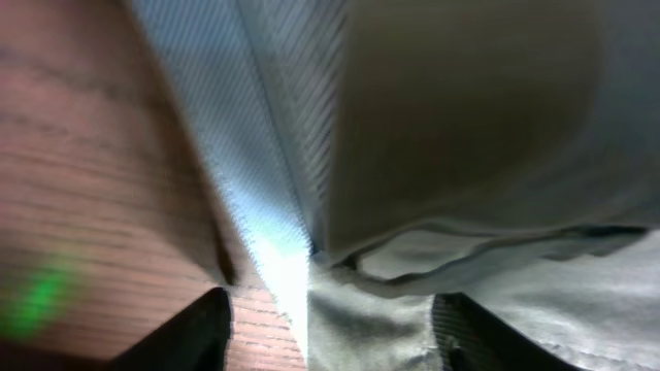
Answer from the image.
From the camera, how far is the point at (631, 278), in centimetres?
10.1cm
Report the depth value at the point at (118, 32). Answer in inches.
2.3in
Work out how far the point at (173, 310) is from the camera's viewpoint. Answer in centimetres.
10.4cm
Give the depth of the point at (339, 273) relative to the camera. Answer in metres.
0.096m
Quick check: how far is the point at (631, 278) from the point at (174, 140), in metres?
0.134m
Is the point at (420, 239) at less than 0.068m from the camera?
no
